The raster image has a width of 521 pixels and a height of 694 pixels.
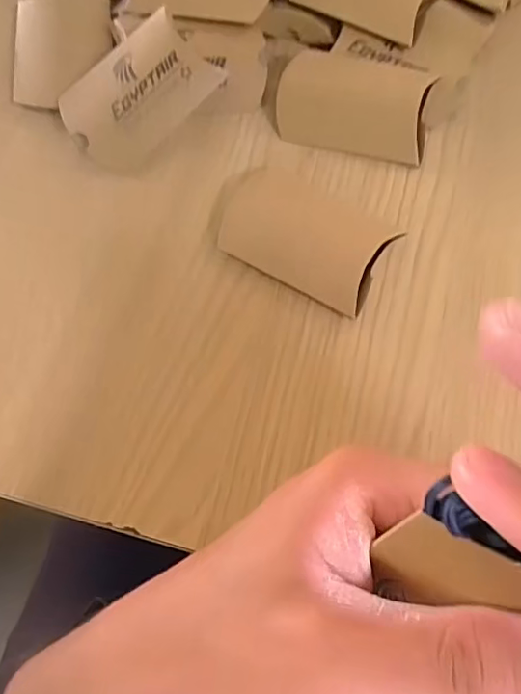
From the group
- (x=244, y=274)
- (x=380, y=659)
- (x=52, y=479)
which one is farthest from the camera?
(x=244, y=274)

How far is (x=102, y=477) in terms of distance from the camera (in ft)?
0.818

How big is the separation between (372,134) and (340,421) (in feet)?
0.547

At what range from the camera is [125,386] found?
0.878 feet

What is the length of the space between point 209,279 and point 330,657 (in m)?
0.194

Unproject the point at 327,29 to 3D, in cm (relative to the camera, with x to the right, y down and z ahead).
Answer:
(4.1, -19.3, 33.2)

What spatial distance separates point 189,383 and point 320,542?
133 mm

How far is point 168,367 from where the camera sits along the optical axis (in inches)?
10.60

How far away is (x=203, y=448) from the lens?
0.828 feet

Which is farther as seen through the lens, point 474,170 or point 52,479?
point 474,170

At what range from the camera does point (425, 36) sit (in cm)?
32.0

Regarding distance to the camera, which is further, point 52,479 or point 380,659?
point 52,479

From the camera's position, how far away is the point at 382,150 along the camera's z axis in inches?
12.16

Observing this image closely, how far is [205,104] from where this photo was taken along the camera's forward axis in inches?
12.29

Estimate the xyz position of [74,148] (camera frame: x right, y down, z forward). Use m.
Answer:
(-0.106, -0.114, 0.313)

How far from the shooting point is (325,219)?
0.296 meters

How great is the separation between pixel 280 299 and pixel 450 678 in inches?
7.41

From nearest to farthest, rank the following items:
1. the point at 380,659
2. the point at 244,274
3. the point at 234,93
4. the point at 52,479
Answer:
the point at 380,659 → the point at 52,479 → the point at 244,274 → the point at 234,93

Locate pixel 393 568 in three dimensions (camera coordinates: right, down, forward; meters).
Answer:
(0.035, 0.058, 0.144)

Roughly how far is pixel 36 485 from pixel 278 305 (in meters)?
0.142

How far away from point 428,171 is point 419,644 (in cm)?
25.6

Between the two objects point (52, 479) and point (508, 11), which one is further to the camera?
point (508, 11)

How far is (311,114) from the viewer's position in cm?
31.4
